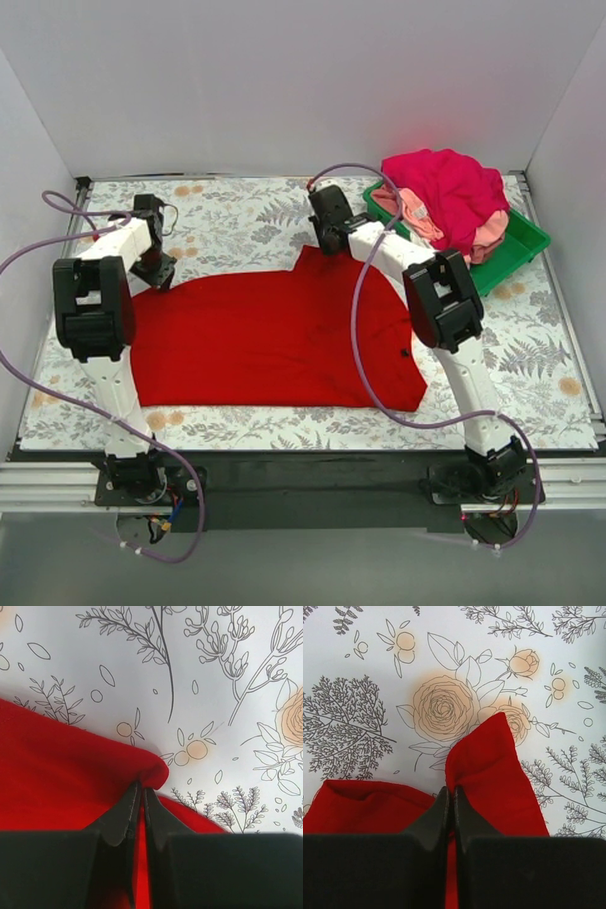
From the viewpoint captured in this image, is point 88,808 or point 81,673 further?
point 88,808

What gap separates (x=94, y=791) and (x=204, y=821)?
76mm

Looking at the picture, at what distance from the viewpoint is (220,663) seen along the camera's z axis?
0.385 ft

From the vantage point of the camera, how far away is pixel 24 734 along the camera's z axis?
0.125 m

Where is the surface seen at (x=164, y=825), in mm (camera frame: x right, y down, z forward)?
(4, 23, 83)

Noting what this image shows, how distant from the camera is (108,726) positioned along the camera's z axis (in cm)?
13.0

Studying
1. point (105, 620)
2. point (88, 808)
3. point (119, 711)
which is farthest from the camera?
point (88, 808)

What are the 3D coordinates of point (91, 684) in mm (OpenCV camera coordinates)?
(-29, -35, 119)

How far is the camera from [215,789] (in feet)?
0.511

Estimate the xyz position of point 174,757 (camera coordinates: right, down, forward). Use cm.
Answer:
(1.3, 0.0, 14.2)

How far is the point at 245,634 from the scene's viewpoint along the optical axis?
11.2cm

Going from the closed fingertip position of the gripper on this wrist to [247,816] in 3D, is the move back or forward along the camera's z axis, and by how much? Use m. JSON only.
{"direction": "forward", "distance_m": 0.021}

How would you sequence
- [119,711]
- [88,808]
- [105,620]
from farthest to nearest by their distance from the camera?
[88,808] > [119,711] > [105,620]

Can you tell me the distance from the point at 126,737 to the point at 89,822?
6.1cm

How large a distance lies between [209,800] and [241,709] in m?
0.061

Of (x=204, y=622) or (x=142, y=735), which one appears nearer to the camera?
(x=204, y=622)

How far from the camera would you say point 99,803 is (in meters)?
0.149

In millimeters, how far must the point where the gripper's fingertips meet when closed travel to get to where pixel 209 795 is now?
45

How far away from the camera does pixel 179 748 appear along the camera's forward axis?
139 millimetres

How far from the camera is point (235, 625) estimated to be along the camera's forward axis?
0.360ft

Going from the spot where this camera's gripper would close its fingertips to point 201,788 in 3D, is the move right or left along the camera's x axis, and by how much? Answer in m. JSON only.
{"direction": "right", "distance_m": 0.037}

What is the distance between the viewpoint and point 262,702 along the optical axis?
12.9 cm

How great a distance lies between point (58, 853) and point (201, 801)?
0.138 metres

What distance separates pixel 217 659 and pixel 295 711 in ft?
0.172

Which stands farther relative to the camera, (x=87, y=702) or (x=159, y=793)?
(x=159, y=793)

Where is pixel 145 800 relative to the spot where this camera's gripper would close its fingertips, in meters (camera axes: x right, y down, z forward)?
(0.004, 0.000, -0.035)

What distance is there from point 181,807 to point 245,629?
0.105m
